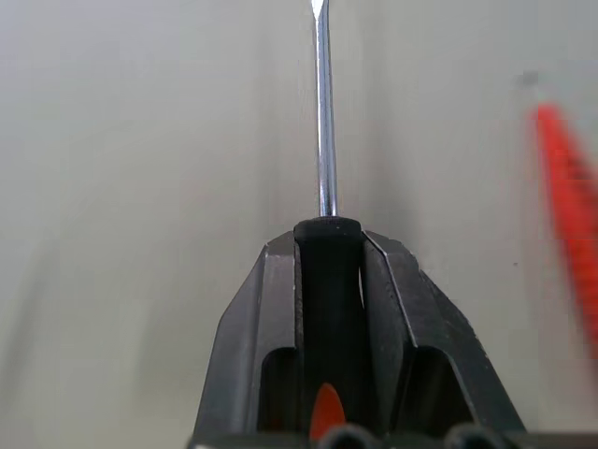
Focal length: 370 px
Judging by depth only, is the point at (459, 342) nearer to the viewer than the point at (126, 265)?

yes

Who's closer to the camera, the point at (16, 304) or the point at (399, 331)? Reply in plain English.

That's the point at (399, 331).

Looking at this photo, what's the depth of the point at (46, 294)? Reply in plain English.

Around 108 mm.

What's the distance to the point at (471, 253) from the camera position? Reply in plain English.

Estimated at 101 mm.

